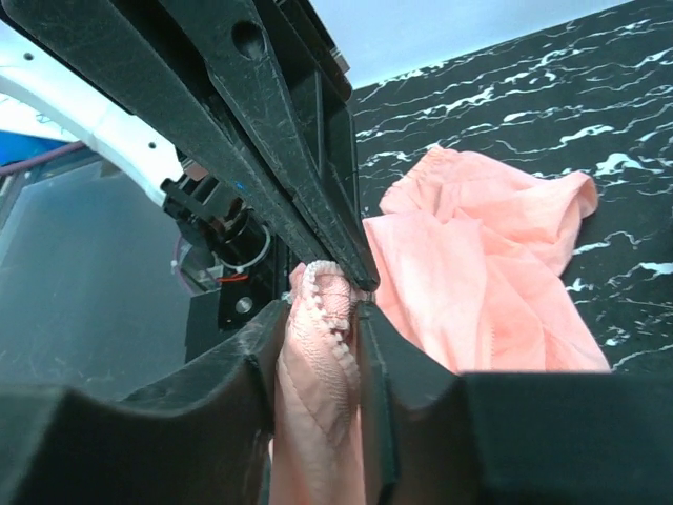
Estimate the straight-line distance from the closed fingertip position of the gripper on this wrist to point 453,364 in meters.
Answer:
0.186

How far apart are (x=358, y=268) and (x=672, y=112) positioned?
1.642ft

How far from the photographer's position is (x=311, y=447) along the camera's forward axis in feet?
0.388

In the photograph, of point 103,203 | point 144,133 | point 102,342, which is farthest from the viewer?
point 103,203

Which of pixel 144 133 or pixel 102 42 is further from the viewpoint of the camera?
pixel 144 133

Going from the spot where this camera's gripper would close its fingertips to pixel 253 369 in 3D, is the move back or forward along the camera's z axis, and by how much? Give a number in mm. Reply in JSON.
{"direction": "back", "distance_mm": 57}

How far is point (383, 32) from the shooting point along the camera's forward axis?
0.663 metres

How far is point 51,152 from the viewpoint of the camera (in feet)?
2.640

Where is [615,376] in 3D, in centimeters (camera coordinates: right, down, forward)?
(2.1, 0.9, 3.4)

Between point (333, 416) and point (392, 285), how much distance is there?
0.873ft

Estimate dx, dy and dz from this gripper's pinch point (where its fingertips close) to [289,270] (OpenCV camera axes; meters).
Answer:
(-0.048, 0.002, 0.376)

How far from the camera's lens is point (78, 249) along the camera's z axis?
0.683 metres

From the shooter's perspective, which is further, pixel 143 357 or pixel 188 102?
pixel 143 357

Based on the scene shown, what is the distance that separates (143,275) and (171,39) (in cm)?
52.6

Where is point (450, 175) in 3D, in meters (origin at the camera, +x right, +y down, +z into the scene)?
(0.125, -0.085, 0.498)

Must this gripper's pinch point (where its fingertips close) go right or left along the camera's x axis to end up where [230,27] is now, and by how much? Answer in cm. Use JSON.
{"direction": "left", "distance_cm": 2.2}

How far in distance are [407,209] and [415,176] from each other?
0.057m

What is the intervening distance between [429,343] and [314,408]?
0.693 feet

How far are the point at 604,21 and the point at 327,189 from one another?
0.620m

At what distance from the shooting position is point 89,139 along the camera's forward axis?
418mm

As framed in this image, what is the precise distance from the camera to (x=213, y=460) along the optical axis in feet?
0.211

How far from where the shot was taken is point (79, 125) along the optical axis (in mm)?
405

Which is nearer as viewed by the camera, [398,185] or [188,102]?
[188,102]

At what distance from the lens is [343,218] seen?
0.140 m

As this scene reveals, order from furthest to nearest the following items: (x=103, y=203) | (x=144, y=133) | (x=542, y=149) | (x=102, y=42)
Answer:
(x=103, y=203)
(x=542, y=149)
(x=144, y=133)
(x=102, y=42)

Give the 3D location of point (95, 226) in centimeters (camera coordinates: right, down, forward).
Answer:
(-37.0, -3.9, 70.1)

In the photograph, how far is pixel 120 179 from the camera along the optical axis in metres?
0.751
